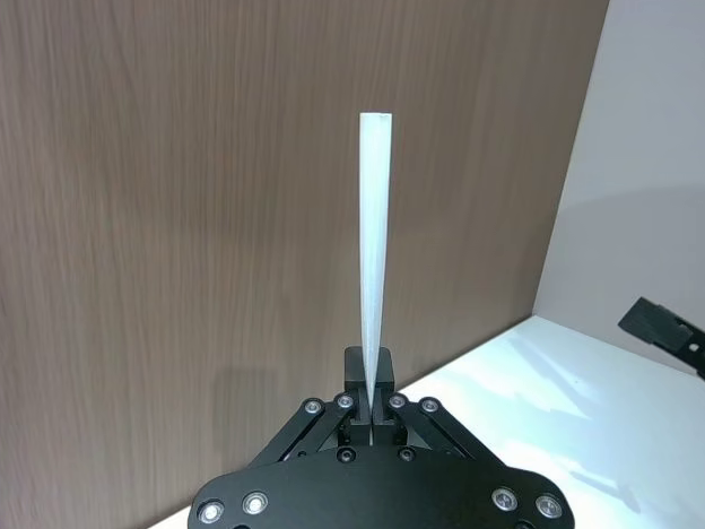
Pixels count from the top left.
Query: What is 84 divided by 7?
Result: It is 12.
Query: Find the depth of the point at (445, 37). [inches] A rough figure will do. Digits only.
Result: 15
Query: What's the distance from my viewpoint to the brown wooden wall at (217, 218)? [inches] A rough figure will do. Digits only.
Result: 11
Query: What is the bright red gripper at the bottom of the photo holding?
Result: The gripper is black, not red; it holds a thin white strip.
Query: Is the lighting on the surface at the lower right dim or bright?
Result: It is bright, with strong glare on the surface.
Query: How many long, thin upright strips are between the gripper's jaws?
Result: There is one strip between the jaws.
